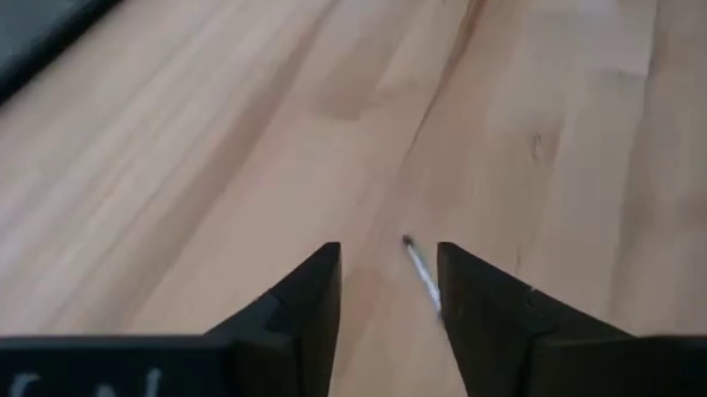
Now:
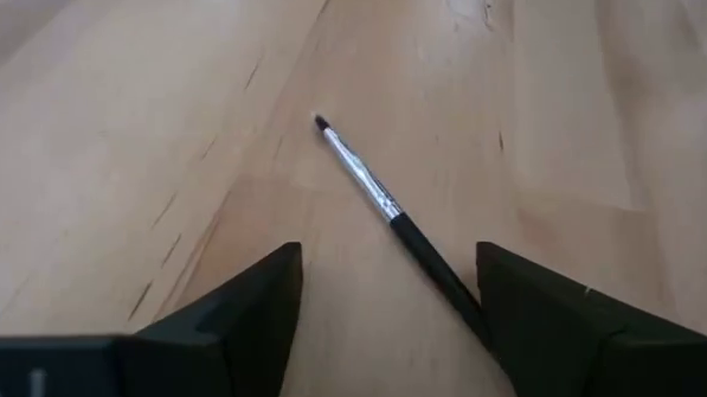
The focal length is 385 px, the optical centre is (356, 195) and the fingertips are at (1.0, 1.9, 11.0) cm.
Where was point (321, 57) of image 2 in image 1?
[409, 182]
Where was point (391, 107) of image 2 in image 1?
[450, 224]
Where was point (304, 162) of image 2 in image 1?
[393, 265]
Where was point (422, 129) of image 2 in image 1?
[467, 244]
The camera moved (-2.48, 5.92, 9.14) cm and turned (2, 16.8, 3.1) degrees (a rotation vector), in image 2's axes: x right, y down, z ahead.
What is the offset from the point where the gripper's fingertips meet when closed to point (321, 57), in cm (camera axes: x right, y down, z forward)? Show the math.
Same point in image 1: (409, 182)
Lens distortion: small
Corrected for the turn = (409, 182) rotated by (-2, -16.8, -3.1) degrees = (295, 196)
Disparity in y = 196 − 57 = 139 px
Pixels from centre = 196 − 195 = 1 px
Depth = (focal length × move down − pixels from centre × move ahead) / disparity = (385 × 5.92 − 1 × 9.14) / 139 = (2279.2 − 9.14) / 139 = 2270.06 / 139 = 16.3 cm
Right of the camera = (x − centre x) × depth / focal length = (321 − 356) × 16.3 / 385 = -1.5 cm
Down from the camera = (y − centre y) × depth / focal length = (57 − 195) × 16.3 / 385 = -5.8 cm
Offset = (right, down, depth) − fingertips = (-1.5, -5.8, 16.3) − (1.0, 1.9, 11.0) = (-2.5, -7.7, 5.3) cm
Between the fingers? no
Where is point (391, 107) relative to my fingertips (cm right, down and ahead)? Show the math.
Same point in image 1: (450, 224)
Lens distortion: small
Corrected for the turn = (450, 224) rotated by (-2, -16.8, -3.1) degrees = (337, 235)
Disparity in y = 235 − 107 = 128 px
Pixels from centre = 235 − 195 = 40 px
Depth = (focal length × move down − pixels from centre × move ahead) / disparity = (385 × 5.92 − 40 × 9.14) / 128 = (2279.2 − 365.6) / 128 = 1913.6 / 128 = 14.9 cm
Right of the camera = (x − centre x) × depth / focal length = (391 − 356) × 14.9 / 385 = 1.4 cm
Down from the camera = (y − centre y) × depth / focal length = (107 − 195) × 14.9 / 385 = -3.4 cm
Offset = (right, down, depth) − fingertips = (1.4, -3.4, 14.9) − (1.0, 1.9, 11.0) = (0.4, -5.3, 3.9) cm
Between the fingers? no
